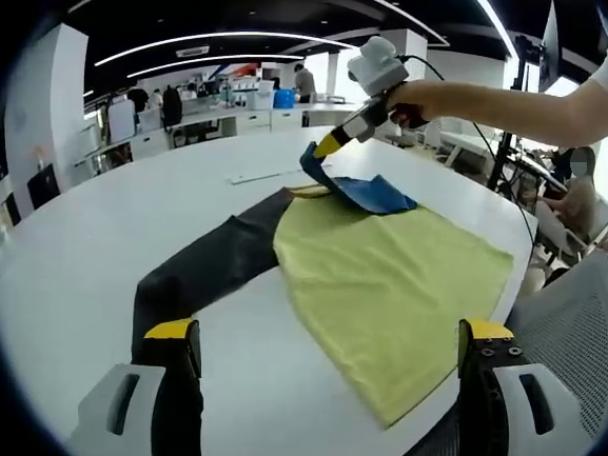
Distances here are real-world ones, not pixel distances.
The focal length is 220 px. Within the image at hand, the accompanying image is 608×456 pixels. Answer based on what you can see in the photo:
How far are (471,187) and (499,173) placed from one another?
0.394m

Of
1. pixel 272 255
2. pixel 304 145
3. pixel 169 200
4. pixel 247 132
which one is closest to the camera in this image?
pixel 272 255

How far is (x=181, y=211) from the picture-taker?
41.9 cm

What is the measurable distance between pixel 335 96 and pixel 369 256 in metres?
4.709

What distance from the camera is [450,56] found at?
2.985 metres

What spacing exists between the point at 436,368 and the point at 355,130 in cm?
30.7

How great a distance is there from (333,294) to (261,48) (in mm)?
7444

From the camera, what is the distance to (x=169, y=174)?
0.614 meters

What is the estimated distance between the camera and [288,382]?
168 millimetres

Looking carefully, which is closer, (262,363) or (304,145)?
(262,363)

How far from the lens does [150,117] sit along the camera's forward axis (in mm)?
1640

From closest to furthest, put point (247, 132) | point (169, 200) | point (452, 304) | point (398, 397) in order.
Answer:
1. point (398, 397)
2. point (452, 304)
3. point (169, 200)
4. point (247, 132)

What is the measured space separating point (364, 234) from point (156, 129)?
7.735 feet

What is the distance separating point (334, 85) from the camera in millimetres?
5223

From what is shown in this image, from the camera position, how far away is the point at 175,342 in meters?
0.079

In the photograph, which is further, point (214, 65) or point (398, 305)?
point (214, 65)

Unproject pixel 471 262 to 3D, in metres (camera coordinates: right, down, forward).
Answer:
(0.271, 0.058, 0.287)

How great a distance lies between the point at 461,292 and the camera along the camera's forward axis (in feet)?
0.790

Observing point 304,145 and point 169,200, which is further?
point 304,145

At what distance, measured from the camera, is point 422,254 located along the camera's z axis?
1.016ft

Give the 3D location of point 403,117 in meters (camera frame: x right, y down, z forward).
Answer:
(0.138, -0.159, 0.268)

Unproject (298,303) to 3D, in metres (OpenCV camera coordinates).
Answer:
(-0.007, 0.086, 0.245)

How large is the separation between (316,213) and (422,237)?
193mm
